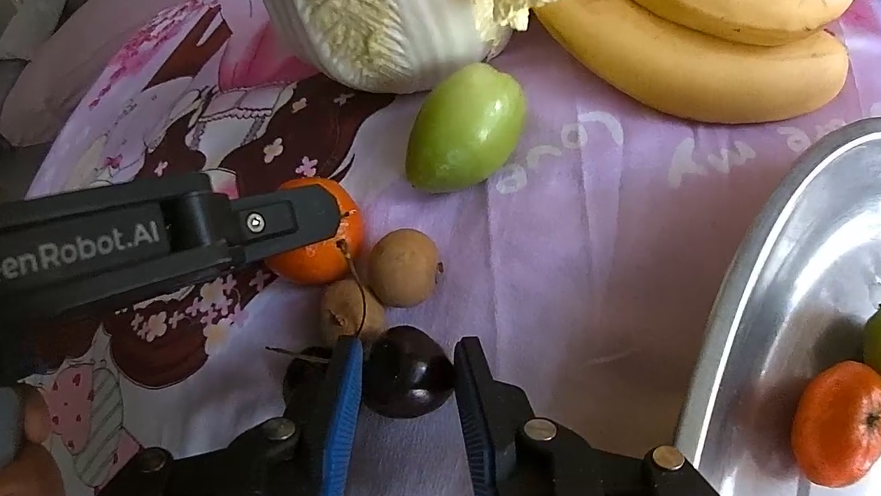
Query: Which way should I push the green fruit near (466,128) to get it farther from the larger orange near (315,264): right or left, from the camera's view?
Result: right
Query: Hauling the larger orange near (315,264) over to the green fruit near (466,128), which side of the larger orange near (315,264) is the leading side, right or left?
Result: right
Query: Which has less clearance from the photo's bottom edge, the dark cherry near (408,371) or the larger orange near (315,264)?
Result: the dark cherry
